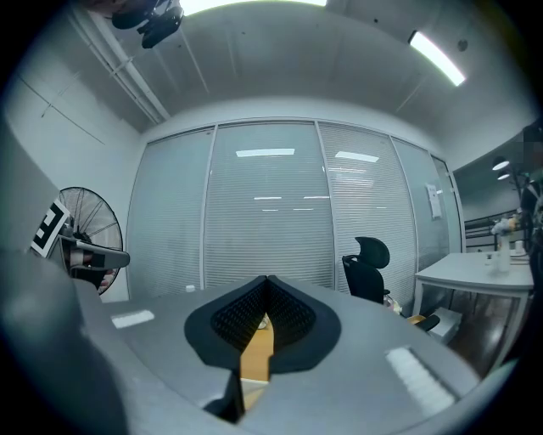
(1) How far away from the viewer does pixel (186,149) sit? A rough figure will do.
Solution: approximately 1155 millimeters
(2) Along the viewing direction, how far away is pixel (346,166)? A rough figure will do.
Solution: approximately 1048 millimeters
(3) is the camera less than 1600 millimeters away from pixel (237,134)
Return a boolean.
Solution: true
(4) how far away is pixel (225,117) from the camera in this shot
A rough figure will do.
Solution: approximately 1209 millimeters
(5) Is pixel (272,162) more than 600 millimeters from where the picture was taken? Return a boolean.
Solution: true
